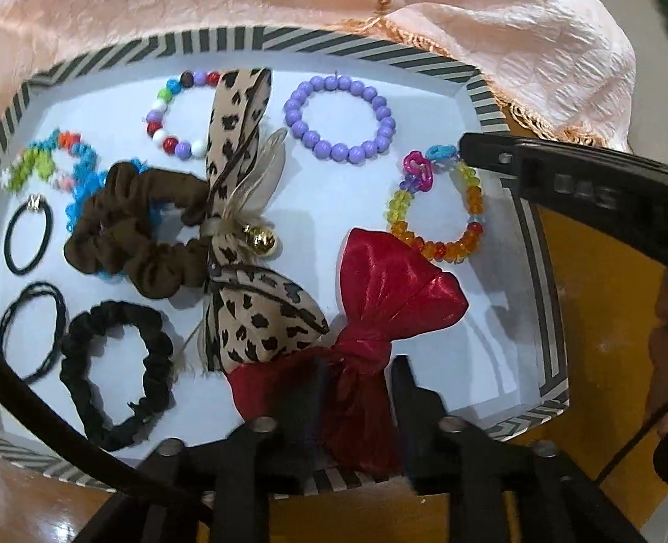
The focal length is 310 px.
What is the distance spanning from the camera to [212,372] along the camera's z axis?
0.406 feet

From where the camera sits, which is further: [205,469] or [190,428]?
[190,428]

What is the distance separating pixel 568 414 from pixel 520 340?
0.078 meters

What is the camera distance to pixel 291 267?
14.3 centimetres

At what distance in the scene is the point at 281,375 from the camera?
103 mm

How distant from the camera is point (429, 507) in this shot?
124 mm

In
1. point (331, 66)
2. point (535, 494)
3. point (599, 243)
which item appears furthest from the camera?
point (599, 243)

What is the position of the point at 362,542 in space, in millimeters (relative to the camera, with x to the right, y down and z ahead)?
(11, 135, 113)

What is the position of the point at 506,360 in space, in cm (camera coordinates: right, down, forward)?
(9.6, 5.0, 15.2)

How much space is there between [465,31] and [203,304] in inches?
11.15

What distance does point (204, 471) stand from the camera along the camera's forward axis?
0.062m

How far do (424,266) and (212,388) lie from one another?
104 mm

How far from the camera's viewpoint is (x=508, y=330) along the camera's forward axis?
0.157 metres

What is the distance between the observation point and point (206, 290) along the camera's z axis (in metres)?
0.127

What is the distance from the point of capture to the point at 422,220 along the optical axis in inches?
6.43

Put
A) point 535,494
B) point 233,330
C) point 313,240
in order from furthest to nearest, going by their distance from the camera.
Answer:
point 313,240
point 233,330
point 535,494

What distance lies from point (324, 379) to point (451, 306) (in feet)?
0.192

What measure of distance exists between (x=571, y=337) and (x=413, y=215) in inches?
5.64

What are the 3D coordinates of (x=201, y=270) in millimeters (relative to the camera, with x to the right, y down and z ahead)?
(-52, -1, 115)

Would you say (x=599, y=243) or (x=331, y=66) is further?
(x=599, y=243)

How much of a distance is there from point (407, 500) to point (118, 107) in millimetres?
282

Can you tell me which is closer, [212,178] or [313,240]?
[212,178]

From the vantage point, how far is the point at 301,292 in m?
0.111
